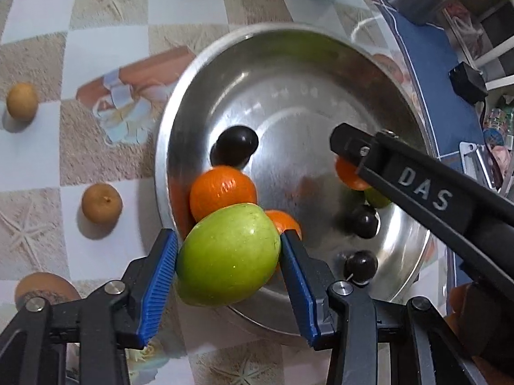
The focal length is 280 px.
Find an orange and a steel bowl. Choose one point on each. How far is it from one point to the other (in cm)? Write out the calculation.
Orange: pixel (221, 187), depth ≈ 15.0 cm
Steel bowl: pixel (288, 82), depth ≈ 21.3 cm
Offset across the image ≈ 9.5 cm
Depth offset = 21.3 − 15.0 = 6.3 cm
Straight-line distance = √(offset across the image² + depth offset²) = √(9.5² + 6.3²) = 11.4 cm
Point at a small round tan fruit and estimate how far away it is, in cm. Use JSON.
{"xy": [21, 102], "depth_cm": 14.2}
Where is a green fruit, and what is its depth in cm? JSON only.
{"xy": [228, 254], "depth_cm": 9.8}
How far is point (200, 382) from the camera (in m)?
0.148
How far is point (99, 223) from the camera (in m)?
0.145
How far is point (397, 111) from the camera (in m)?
0.215
